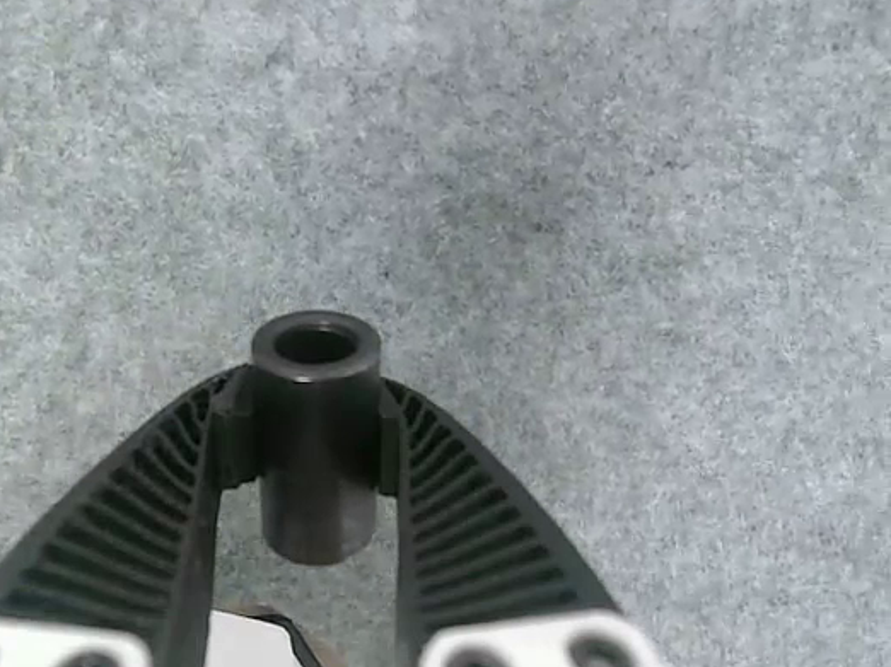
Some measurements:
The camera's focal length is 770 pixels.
- Okay, and how long is the black sleeve at 314,430 (cm)?
- 4.3 centimetres
- Give me the width of the black sleeve at 314,430, please. (Unit: cm)
- 2.0 centimetres
- How far is the black sleeve at 314,430 from where the picture was taken (cm)?
- 11.8 centimetres
